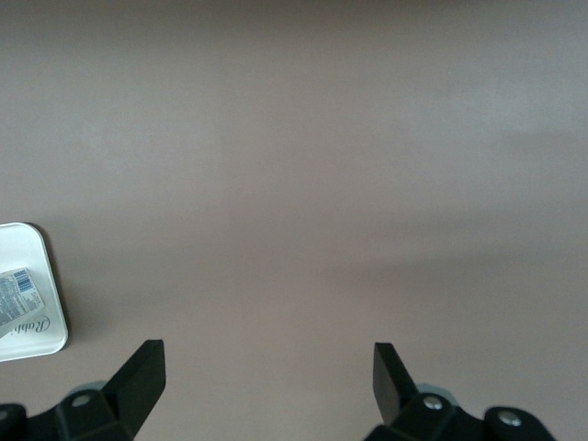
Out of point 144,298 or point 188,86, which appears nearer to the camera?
point 188,86

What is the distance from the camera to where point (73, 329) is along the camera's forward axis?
0.583 metres

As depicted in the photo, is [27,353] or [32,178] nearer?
[32,178]

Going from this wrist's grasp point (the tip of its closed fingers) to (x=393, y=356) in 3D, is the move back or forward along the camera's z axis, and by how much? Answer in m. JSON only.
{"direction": "back", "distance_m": 0.031}

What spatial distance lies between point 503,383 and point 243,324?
46.8 cm

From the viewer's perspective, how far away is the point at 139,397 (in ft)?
0.409

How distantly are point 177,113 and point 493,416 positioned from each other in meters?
0.540

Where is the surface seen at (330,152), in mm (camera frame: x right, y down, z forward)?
(52, -108, 549)

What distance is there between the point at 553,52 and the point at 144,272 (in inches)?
28.34

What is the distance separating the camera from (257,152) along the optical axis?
546mm

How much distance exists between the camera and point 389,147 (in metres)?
0.550

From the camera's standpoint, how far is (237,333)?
1.941ft

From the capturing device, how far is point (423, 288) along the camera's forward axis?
1.929 ft

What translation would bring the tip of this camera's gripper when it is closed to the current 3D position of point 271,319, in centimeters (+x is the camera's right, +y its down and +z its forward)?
(-3.0, 10.2, 42.6)

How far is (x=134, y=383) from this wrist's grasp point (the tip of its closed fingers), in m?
0.062

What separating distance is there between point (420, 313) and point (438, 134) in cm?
29.4

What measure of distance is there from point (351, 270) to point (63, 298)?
47.1 centimetres

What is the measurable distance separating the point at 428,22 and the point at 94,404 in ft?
1.979

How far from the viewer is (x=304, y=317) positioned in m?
0.590

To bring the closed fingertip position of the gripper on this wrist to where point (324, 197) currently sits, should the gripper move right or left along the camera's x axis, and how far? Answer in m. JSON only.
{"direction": "right", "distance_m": 0.056}

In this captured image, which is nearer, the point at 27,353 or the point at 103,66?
the point at 103,66

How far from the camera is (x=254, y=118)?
0.538 metres

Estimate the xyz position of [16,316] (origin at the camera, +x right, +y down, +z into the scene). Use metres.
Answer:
(-0.415, 0.141, 0.523)

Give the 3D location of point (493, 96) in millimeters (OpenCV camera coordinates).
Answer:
(304, -192, 542)

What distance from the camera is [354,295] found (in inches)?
23.09
